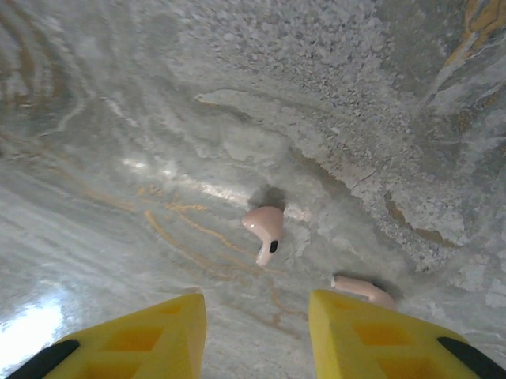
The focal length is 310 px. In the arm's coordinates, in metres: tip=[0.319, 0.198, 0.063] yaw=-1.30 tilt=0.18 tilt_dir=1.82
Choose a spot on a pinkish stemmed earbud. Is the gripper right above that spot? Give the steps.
Pinkish stemmed earbud: pixel (262, 221)
Where the gripper would land: (272, 236)
Offset right in the picture ≈ -0.004 m
Offset up in the picture ≈ 0.007 m
Picture right, in the arm's axes = (cos(yaw), sin(yaw)) = (cos(-1.30), sin(-1.30)) = (0.267, -0.964)
Picture up, in the arm's axes = (-sin(yaw), cos(yaw)) = (0.964, 0.267)
Move = offset right * picture right + offset up * picture up = -0.004 * (0.267, -0.964) + 0.007 * (0.964, 0.267) = (0.006, 0.006) m
New position = tip + move = (0.319, 0.198) + (0.006, 0.006) = (0.325, 0.204) m
Length of the move = sqrt(0.006^2 + 0.006^2) = 0.008 m
Lined up (within 0.02 m)? 0.008 < 0.02, so yes
